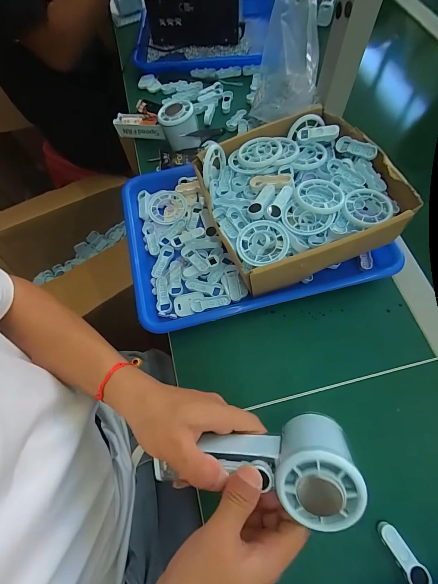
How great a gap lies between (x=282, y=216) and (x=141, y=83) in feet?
1.522

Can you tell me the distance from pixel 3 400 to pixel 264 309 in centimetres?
26.8

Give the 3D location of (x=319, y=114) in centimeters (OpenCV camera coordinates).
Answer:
(13.0, -22.9, 37.5)

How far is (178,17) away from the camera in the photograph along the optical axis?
568 mm

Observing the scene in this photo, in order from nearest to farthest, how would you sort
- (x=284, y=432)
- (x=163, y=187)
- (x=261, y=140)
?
(x=284, y=432), (x=261, y=140), (x=163, y=187)

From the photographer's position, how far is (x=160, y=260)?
40.5 cm

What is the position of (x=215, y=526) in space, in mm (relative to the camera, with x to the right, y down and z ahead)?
(-3, 154, 191)

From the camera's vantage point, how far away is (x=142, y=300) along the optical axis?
36.1 cm

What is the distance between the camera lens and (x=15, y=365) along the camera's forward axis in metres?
0.225

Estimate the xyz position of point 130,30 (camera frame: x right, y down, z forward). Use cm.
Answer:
(-21.6, -64.0, 70.9)

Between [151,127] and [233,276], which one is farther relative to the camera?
[151,127]

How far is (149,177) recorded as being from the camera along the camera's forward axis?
17.39 inches

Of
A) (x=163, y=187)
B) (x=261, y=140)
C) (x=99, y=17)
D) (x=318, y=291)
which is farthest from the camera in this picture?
(x=99, y=17)

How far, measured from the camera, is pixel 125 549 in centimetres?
32.1

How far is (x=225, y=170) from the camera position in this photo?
38.5 centimetres

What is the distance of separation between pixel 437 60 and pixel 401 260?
1026 millimetres

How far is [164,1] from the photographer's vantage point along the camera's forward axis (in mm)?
553

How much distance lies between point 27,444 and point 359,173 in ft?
1.377

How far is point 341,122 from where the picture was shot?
0.359m

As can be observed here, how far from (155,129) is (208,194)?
204 millimetres

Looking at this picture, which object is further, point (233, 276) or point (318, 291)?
point (233, 276)

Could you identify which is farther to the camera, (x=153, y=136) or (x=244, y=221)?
(x=153, y=136)

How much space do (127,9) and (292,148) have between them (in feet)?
2.163
